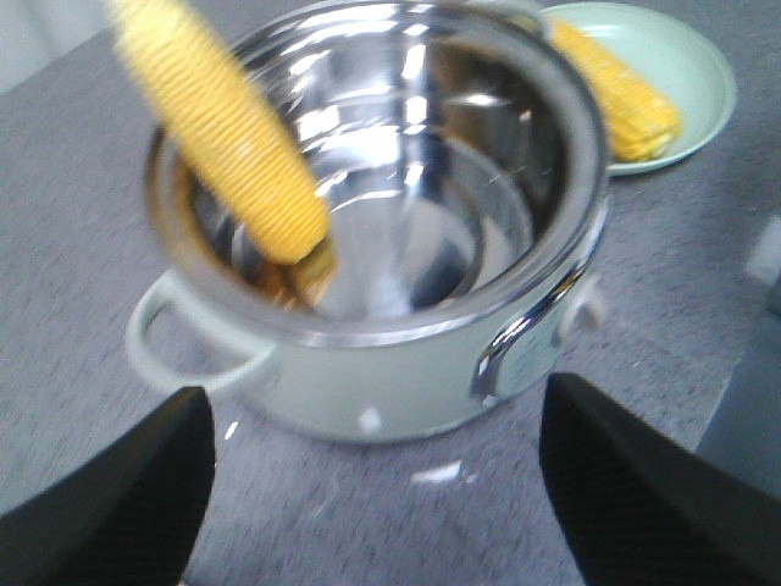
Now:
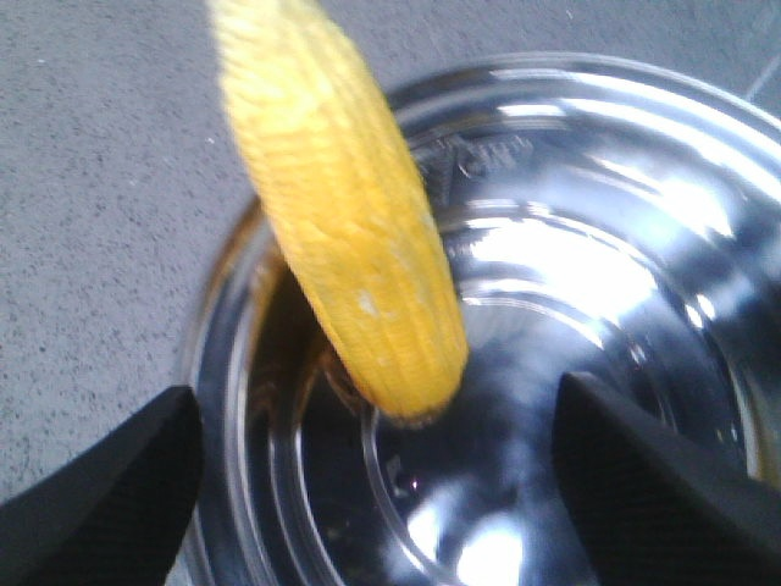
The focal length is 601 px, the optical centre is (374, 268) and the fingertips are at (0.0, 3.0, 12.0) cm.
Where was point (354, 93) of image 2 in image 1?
[191, 15]
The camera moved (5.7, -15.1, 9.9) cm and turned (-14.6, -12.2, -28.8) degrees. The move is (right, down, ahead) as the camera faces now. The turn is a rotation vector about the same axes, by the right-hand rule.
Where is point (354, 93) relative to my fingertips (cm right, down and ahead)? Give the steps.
In image 1: (191, 15)
Lens distortion: small
Corrected for the turn = (191, 15) rotated by (14.6, 12.2, 28.8) degrees = (506, -215)
Shift in y = -215 - 93 = -308 px
Pixels from centre = -215 - 268 = -483 px
Depth = (focal length * move down - pixels from centre * move ahead) / shift = (601 * (-15.1) - (-483) * 9.9) / (-308) = (-9075.1 - (-4781.7)) / (-308) = -4293.4 / (-308) = 13.9 cm
Right of the camera = (x - centre x) * depth / focal length = (354 - 374) * 13.9 / 601 = -0.5 cm
Down from the camera = (y - centre y) * depth / focal length = (93 - 268) * 13.9 / 601 = -4.0 cm
From the fingertips = (right, down, depth) - fingertips = (-0.5, -4.0, 13.9) - (0.0, 3.0, 12.0) = (-0.5, -7.0, 1.9) cm
Would the fingertips close on that exact spot? no
